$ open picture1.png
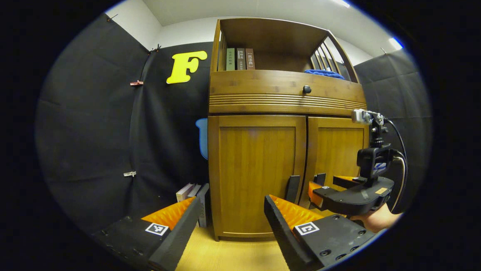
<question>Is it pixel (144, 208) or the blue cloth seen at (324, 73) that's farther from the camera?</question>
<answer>Farther: pixel (144, 208)</answer>
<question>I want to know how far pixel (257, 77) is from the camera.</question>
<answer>It's 36.7 cm away.</answer>
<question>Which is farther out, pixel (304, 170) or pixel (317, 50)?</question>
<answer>pixel (317, 50)</answer>
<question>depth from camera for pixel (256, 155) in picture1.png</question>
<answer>About 37.4 cm from the camera.</answer>
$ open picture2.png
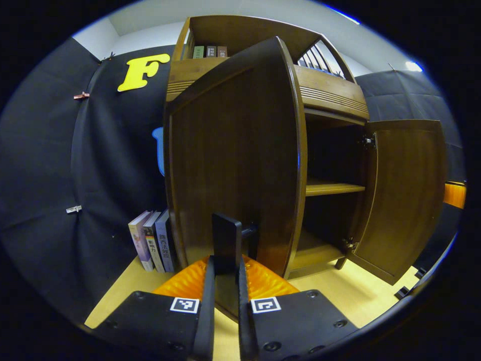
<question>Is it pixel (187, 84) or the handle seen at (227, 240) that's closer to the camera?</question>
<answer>That would be the handle seen at (227, 240).</answer>
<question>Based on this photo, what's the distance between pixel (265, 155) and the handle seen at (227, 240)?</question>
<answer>Just about 8.6 cm.</answer>
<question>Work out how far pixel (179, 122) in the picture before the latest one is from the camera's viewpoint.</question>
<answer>79.5 cm or so.</answer>
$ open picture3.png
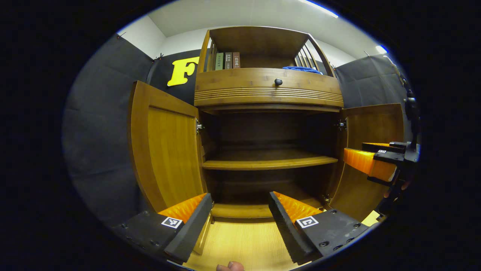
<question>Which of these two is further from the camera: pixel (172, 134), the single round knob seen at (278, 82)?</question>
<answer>I'd go with the single round knob seen at (278, 82).</answer>
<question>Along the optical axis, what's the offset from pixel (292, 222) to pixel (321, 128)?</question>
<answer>43.3 cm farther.</answer>
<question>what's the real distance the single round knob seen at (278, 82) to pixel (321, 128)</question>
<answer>Around 36.2 cm.</answer>
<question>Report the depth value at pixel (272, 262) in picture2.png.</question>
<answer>14.2 cm, roughly.</answer>
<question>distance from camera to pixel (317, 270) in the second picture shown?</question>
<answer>I'd estimate 52.1 cm.</answer>
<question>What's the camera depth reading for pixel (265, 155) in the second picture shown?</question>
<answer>Estimated at 14.0 cm.</answer>
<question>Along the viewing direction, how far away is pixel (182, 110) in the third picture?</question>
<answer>27.0 cm from the camera.</answer>
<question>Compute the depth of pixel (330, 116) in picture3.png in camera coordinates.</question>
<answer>The camera is 41.4 cm from pixel (330, 116) in picture3.png.</answer>
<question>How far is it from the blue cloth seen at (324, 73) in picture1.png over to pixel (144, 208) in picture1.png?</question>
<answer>Straight line: 151.8 cm.</answer>
